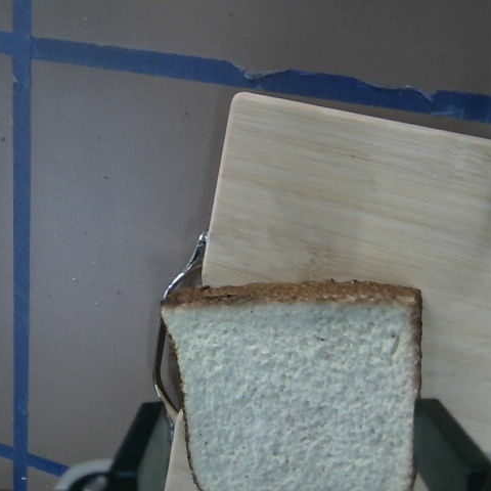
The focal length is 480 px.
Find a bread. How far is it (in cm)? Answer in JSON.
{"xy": [302, 372], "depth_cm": 19.8}
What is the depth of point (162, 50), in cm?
20.6
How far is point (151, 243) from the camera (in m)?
0.231
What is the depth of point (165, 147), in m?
0.217
